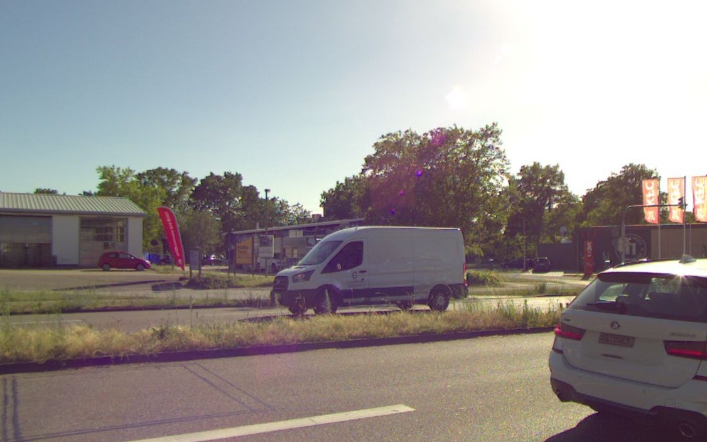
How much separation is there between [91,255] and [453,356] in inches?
2012

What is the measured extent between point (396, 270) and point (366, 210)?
15025 millimetres

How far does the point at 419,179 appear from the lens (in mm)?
36198

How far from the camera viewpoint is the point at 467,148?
3211 cm

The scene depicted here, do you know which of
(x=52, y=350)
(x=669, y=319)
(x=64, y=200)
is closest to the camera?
(x=669, y=319)

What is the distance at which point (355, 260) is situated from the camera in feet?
55.5

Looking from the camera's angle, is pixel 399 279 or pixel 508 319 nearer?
pixel 508 319

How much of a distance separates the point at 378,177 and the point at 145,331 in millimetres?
25667

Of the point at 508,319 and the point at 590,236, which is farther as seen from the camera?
the point at 590,236

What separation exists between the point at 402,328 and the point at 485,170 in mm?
23722

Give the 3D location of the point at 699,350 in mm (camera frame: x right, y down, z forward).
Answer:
(2337, 833, 4103)

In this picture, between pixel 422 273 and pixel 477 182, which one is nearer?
pixel 422 273

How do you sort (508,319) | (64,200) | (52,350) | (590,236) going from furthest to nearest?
(590,236), (64,200), (508,319), (52,350)

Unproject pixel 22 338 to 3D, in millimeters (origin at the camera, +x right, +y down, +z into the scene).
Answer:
(-4186, 1436, 7845)

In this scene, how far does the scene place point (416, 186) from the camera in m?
31.1

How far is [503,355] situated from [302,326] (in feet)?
10.4

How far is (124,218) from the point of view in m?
55.0

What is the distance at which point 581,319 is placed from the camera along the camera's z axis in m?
4.72

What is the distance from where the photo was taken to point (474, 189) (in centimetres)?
3195

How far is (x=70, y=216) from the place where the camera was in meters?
52.6

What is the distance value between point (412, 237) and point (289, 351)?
31.5 ft

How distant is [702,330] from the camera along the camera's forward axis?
13.4ft

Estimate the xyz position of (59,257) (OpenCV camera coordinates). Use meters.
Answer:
(-24.65, 2.91, 52.08)
